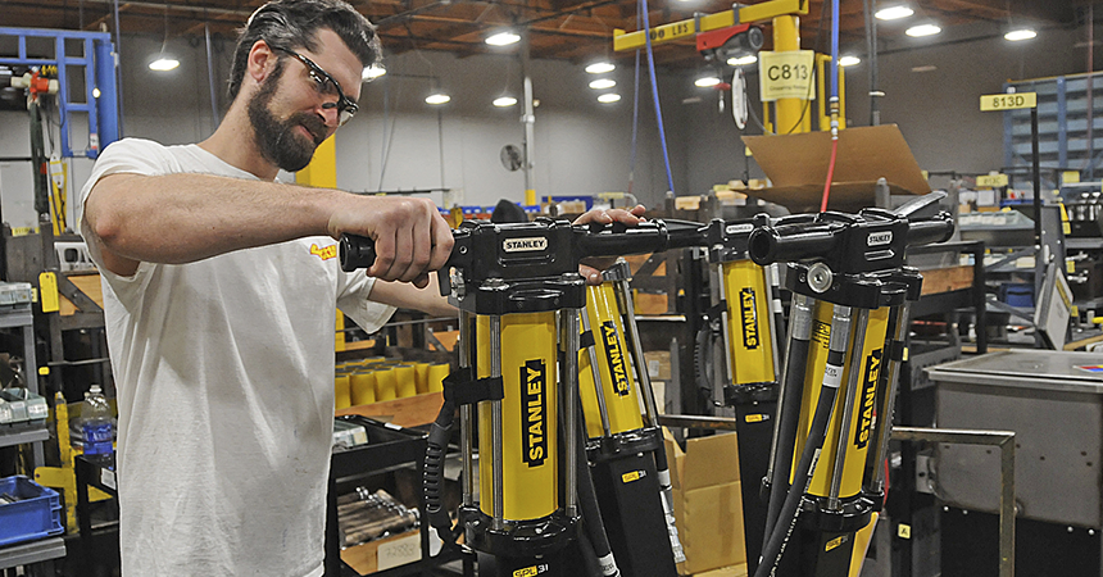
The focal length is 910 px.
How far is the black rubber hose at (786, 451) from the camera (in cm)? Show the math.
Opposite edges: (796, 338), (768, 540)
Physical span ~ 31.1 cm
Span in pixels = sqrt((796 - 768)**2 + (540 - 338)**2) = 204 px
Depth = focal length * physical span / span in pixels = 910 * 31.1 / 204 = 138.7 cm
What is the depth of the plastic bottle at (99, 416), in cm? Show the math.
Opposite edges: (95, 384), (99, 455)
Physical span ~ 28.4 cm
Span in pixels = sqrt((99 - 95)**2 + (455 - 384)**2) = 71 px
Depth = focal length * physical span / span in pixels = 910 * 28.4 / 71 = 364.0 cm
